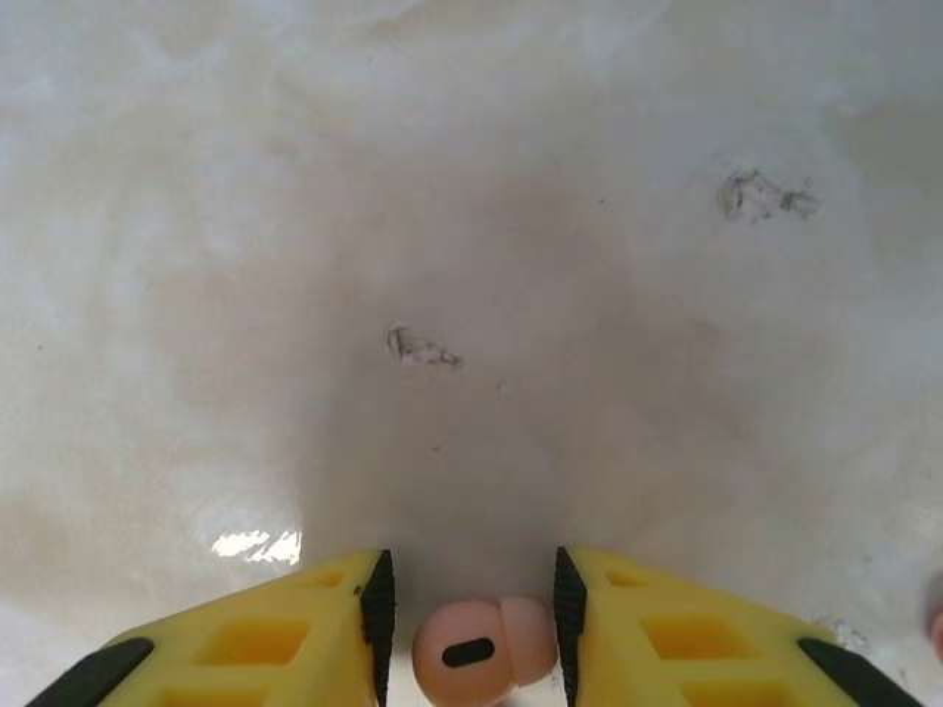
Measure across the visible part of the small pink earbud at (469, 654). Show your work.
True span ≈ 2.2 cm
Edge pixels: (412, 658), (556, 648)
Span in pixels = √((556 − 412)² + (658 − 648)²) = 144 px
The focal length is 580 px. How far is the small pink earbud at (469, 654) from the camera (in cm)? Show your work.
Distance from the camera = focal length × true span ÷ span in pixels = 580 × 2.2 ÷ 144 = 8.9 cm
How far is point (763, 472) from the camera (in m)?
0.09
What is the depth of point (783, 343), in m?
0.08
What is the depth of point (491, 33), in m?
0.08
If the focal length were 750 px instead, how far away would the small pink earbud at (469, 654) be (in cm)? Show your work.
Distance from the camera = focal length × true span ÷ span in pixels = 750 × 2.2 ÷ 144 = 11.5 cm
